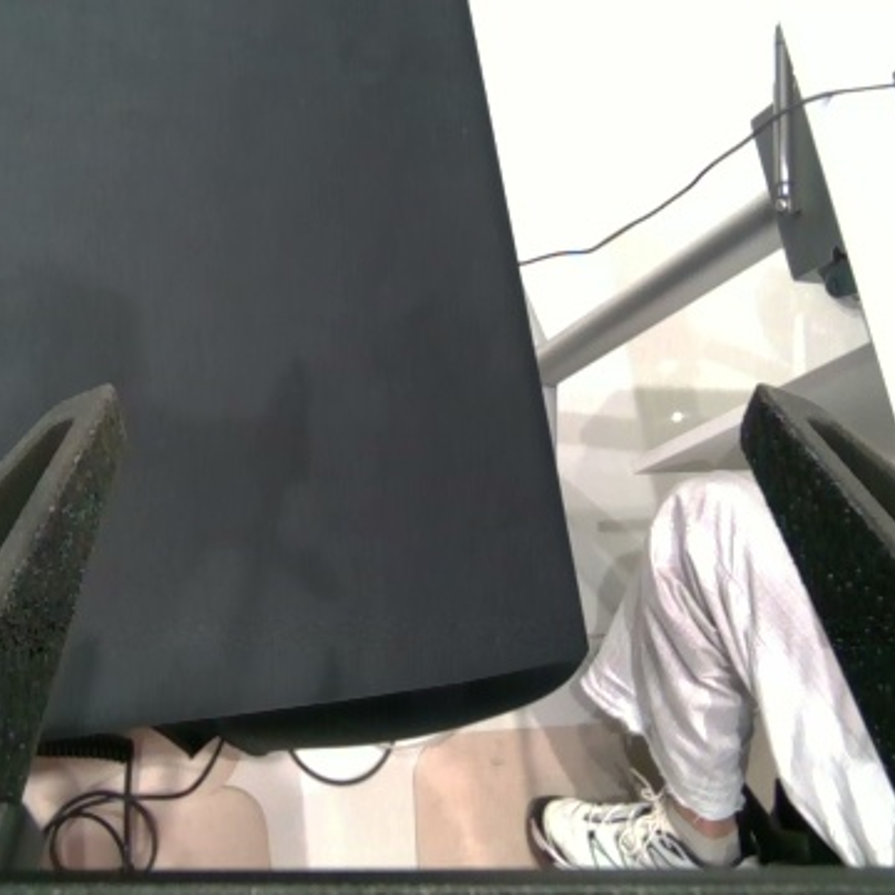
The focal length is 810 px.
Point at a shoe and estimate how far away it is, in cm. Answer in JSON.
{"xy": [587, 836], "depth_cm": 100.8}
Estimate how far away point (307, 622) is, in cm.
34.9
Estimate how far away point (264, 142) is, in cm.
40.5
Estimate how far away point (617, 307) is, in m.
0.92
